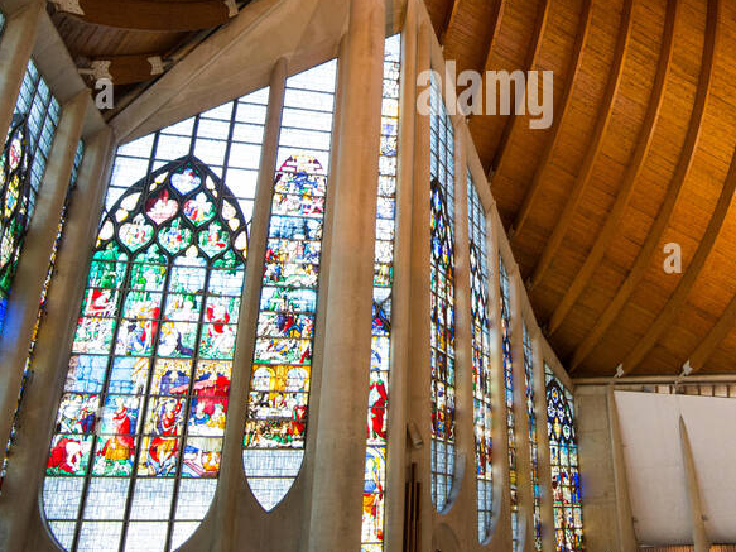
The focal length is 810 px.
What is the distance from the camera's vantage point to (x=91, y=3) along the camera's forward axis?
11.3 metres

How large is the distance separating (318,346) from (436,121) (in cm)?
584

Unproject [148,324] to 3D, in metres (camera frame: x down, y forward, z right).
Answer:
(0.64, 13.26, -3.26)

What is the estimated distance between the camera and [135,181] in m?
14.2

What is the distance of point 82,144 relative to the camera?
46.2 ft

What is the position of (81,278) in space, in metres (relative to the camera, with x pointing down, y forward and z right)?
(-0.06, 13.38, -4.31)

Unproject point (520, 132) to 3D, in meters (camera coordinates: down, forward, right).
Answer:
(-3.57, 19.50, 3.81)

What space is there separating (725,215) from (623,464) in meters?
8.84

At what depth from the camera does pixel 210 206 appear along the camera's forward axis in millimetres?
14055

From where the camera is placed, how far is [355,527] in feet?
37.1

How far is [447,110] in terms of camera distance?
17.3m

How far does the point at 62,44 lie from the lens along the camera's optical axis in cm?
1193

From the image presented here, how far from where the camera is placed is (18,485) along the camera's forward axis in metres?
12.3

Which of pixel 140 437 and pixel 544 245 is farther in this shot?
pixel 544 245

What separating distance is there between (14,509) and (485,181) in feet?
39.2

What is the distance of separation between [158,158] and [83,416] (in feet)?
14.1

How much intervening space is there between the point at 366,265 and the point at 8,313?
195 inches

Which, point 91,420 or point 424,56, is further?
point 424,56

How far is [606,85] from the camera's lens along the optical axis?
1757 cm

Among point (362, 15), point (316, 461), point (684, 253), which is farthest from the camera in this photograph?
point (684, 253)

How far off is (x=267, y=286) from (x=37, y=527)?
438cm

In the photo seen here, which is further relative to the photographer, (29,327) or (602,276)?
(602,276)

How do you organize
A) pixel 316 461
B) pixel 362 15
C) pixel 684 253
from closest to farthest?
1. pixel 316 461
2. pixel 362 15
3. pixel 684 253
